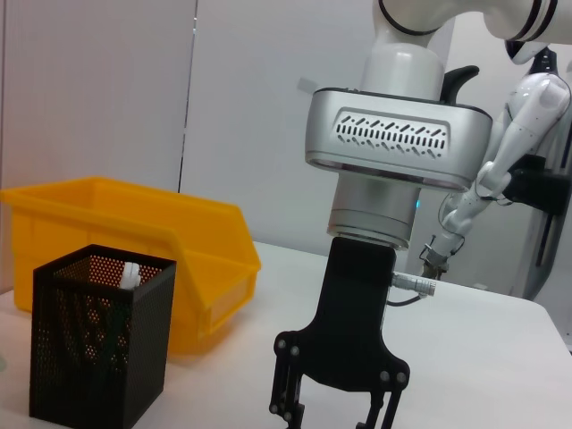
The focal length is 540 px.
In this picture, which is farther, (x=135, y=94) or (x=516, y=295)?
(x=516, y=295)

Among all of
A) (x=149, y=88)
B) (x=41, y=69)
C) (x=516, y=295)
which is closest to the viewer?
(x=41, y=69)

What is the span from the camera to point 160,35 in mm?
779

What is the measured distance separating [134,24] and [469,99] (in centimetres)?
202.7

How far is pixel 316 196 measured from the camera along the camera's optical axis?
89.1 cm

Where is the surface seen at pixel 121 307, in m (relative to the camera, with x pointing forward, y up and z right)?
(0.352, -0.059, -0.102)

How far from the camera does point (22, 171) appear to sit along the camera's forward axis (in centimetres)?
57.4

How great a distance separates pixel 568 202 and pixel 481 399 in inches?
64.59

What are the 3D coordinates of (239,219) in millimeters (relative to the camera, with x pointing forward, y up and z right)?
(582, -3, -44)

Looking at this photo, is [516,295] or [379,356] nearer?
[379,356]

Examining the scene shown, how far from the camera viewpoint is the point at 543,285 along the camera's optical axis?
1.977 m

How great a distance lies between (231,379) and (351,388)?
0.588ft

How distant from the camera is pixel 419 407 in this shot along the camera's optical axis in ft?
1.540

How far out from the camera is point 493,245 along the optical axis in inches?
99.24

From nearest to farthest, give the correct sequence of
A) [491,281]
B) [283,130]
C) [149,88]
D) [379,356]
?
[379,356], [149,88], [283,130], [491,281]

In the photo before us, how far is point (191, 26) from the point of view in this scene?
86.4cm

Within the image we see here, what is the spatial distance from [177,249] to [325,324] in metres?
0.185

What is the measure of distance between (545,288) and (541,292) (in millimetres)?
23

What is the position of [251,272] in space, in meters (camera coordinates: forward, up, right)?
(0.567, -0.058, -0.030)

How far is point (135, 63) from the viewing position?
73.2cm

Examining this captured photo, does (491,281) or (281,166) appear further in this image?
(491,281)

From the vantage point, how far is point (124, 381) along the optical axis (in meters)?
0.363

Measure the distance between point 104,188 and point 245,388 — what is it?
0.967 ft
